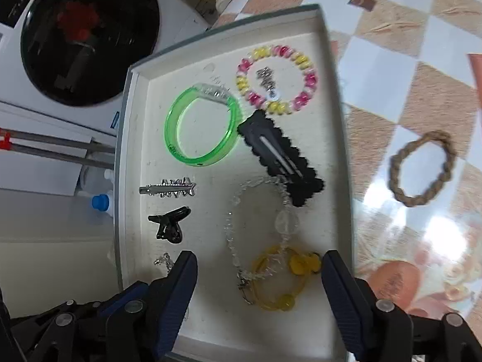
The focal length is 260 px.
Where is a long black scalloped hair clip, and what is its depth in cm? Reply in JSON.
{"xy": [275, 151], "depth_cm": 19.1}
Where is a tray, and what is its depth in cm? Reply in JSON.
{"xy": [227, 334], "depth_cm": 20.1}
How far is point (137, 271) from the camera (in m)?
0.233
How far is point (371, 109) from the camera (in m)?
0.176
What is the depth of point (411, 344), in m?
0.055
